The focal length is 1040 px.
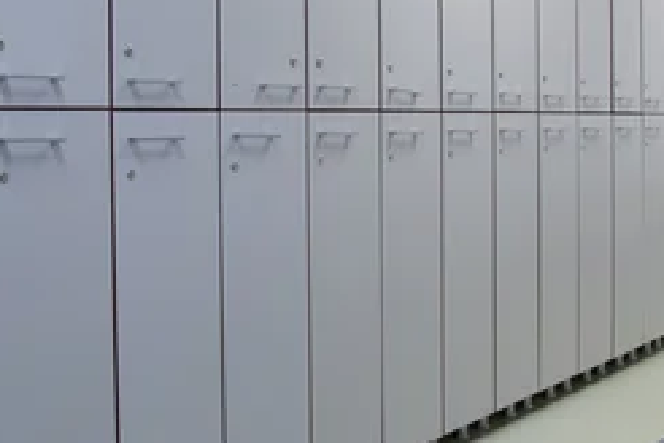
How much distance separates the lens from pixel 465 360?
424cm

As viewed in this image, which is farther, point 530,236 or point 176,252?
point 530,236

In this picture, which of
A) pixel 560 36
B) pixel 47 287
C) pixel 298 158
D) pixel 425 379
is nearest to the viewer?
pixel 47 287

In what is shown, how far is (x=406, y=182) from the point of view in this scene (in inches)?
152

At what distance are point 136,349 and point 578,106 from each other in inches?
115

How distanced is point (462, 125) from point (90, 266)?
191 cm

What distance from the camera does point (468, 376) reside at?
4260 millimetres

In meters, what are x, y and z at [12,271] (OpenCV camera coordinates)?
(-0.77, 0.12, 2.52)

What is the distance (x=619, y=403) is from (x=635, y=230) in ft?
3.67

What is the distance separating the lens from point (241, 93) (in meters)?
3.11

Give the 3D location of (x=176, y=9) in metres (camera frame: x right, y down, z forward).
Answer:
(-0.43, -0.59, 2.88)

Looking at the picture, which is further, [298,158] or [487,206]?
[487,206]

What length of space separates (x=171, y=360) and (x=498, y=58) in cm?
211

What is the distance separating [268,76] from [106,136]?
66 cm

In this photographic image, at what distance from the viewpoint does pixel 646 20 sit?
5.70 meters

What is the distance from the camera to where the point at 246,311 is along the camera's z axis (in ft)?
10.5

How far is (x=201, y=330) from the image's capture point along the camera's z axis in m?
3.04

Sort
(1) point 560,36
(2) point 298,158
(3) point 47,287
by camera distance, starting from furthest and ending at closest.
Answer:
(1) point 560,36
(2) point 298,158
(3) point 47,287

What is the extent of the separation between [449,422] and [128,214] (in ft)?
6.12

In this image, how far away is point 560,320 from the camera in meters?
4.93

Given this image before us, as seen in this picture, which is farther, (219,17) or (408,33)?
(408,33)

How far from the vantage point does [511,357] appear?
4556 millimetres

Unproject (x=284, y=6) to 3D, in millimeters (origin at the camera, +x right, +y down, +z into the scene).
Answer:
(-148, -676, 3243)
